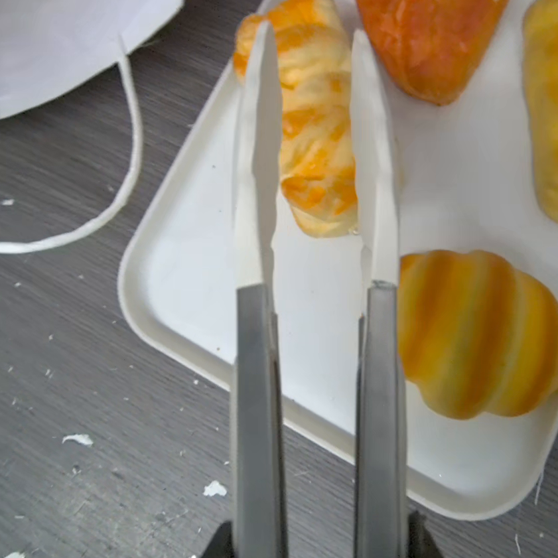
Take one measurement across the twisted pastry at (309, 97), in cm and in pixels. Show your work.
Actual size ≈ 10.9 cm
Edge pixels: (275, 6), (357, 226)
Apparent size = sqrt((357 - 275)^2 + (226 - 6)^2) = 235 px
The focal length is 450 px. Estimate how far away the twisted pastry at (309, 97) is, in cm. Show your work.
Depth = focal length * actual size / apparent size = 450 * 10.9 / 235 = 20.9 cm
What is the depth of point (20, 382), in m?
0.238
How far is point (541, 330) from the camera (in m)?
0.179
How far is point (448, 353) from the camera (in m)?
0.175
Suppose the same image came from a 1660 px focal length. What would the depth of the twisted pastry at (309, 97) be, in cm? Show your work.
Depth = focal length * actual size / apparent size = 1660 * 10.9 / 235 = 77.0 cm
